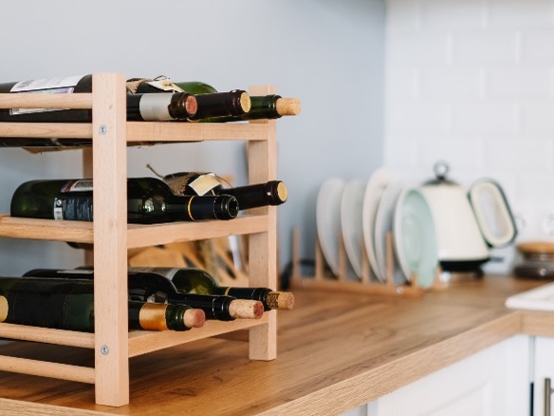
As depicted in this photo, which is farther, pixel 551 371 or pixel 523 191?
pixel 523 191

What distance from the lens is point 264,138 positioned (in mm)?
1261

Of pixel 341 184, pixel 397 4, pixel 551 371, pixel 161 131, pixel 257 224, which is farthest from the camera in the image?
pixel 397 4

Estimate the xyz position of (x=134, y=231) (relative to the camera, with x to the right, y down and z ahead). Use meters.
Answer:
(-0.16, 0.03, 1.03)

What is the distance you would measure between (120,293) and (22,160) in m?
0.47

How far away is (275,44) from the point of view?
2.00 m

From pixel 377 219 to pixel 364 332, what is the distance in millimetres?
437

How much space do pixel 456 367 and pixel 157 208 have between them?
26.0 inches

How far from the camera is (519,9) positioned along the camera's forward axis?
231 cm

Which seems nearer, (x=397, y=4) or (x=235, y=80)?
(x=235, y=80)

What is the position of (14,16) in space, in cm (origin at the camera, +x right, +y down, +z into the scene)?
(-38, -28, 137)

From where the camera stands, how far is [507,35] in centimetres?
233

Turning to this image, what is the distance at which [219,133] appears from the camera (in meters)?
1.15

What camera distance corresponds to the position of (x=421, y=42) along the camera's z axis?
2438mm

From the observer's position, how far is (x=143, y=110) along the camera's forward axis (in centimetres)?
104

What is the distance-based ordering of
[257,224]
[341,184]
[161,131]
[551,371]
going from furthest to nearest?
[341,184] → [551,371] → [257,224] → [161,131]

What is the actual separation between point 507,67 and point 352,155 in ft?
1.42

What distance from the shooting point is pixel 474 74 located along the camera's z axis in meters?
2.38

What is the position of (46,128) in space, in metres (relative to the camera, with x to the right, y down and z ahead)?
(-0.26, -0.09, 1.06)

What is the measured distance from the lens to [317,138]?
2.18 meters

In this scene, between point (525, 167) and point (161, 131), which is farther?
point (525, 167)

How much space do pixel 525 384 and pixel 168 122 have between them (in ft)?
3.23

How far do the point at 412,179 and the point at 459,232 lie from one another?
1.02ft
